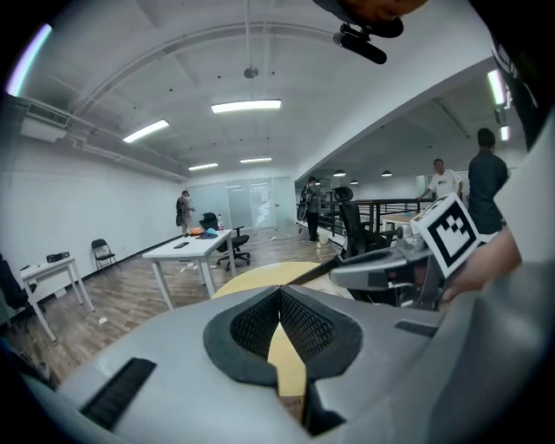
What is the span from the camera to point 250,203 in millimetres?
6069

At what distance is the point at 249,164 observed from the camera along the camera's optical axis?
582.5cm

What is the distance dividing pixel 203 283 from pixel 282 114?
4.538 m

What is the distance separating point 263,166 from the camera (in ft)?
19.457

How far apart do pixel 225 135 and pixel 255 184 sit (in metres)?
2.492

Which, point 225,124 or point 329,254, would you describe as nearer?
point 329,254

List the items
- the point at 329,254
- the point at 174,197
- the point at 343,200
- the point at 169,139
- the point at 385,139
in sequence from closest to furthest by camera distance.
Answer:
the point at 343,200 < the point at 329,254 < the point at 169,139 < the point at 385,139 < the point at 174,197

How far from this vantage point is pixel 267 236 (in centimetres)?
447.0

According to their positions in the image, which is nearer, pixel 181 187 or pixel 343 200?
pixel 343 200

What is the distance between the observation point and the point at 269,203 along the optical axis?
618.4 centimetres

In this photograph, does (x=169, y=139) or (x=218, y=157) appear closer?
(x=169, y=139)

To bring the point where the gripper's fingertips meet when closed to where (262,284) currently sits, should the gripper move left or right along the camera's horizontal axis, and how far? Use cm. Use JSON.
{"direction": "left", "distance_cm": 8.0}

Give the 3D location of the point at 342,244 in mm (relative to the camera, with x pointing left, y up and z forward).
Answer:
(-1416, -531, 2744)

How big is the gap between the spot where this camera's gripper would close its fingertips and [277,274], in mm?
544

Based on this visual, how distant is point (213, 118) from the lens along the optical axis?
2963 mm

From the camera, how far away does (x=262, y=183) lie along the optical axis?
6.031m

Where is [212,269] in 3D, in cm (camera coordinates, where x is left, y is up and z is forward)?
(122.8, -89.6, 221.5)

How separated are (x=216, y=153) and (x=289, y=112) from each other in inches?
146.52

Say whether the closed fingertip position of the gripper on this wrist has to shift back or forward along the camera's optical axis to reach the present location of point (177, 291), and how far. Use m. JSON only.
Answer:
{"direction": "forward", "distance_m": 1.365}

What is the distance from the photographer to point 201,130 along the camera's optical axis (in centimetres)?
342.4

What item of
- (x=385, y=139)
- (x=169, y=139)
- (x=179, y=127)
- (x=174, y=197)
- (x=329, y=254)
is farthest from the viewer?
(x=174, y=197)

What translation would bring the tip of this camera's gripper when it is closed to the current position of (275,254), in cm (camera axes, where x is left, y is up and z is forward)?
(8.4, -67.1, 269.0)

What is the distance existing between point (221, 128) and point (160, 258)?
4.426 m

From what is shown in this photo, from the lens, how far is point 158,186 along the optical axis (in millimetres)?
3975

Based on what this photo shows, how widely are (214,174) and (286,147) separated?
3643 millimetres

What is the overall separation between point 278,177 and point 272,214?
1.819 metres

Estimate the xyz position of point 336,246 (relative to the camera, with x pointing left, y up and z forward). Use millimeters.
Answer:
(-1321, -588, 2858)
